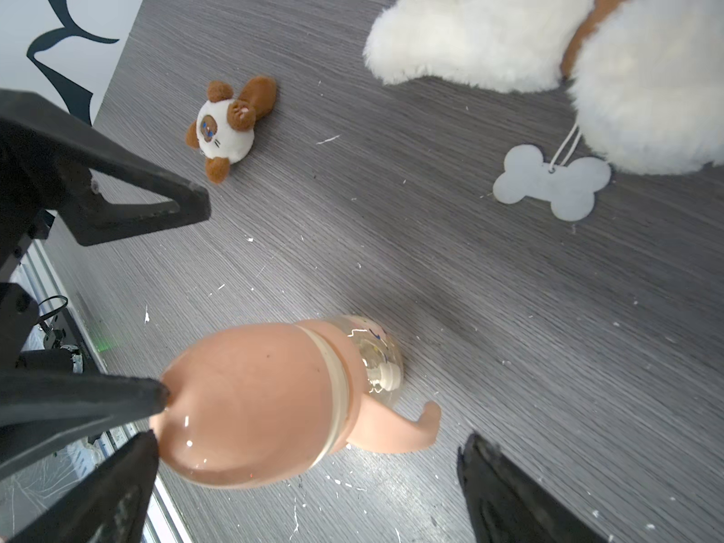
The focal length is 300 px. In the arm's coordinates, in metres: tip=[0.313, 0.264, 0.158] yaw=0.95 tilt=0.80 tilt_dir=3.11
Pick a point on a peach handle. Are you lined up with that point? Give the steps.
Peach handle: at (383, 432)
Spot straight below the gripper: (376, 410)
Offset right in the picture ≈ 0.003 m
Offset up in the picture ≈ -0.009 m
Picture right, in the arm's axes = (cos(yaw), sin(yaw)) = (cos(0.95), sin(0.95)) = (0.582, 0.813)
Picture up, in the arm's axes = (-sin(yaw), cos(yaw)) = (-0.813, 0.582)
Move = offset right · picture right + offset up · picture up = 0.003 · (0.582, 0.813) + (-0.009) · (-0.813, 0.582) = (0.009, -0.003) m
New position = tip + move = (0.313, 0.264) + (0.009, -0.003) = (0.322, 0.261) m
Length of the move = √(0.009² + (-0.003)²) = 0.009 m
Lined up (within 0.02 m)? 0.009 < 0.02, so yes
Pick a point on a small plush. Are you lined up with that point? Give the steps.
Small plush: at (221, 132)
Spot straight below the gripper: (376, 410)
Offset right in the picture ≈ -0.167 m
Offset up in the picture ≈ 0.209 m
Picture right, in the arm's axes = (cos(yaw), sin(yaw)) = (cos(0.95), sin(0.95)) = (0.582, 0.813)
Picture up, in the arm's axes = (-sin(yaw), cos(yaw)) = (-0.813, 0.582)
Move = offset right · picture right + offset up · picture up = -0.167 · (0.582, 0.813) + 0.209 · (-0.813, 0.582) = (-0.267, -0.014) m
New position = tip + move = (0.313, 0.264) + (-0.267, -0.014) = (0.046, 0.250) m
Length of the move = √((-0.267)² + (-0.014)²) = 0.267 m
Lined up (within 0.02 m)? 0.267 ≥ 0.02, so no
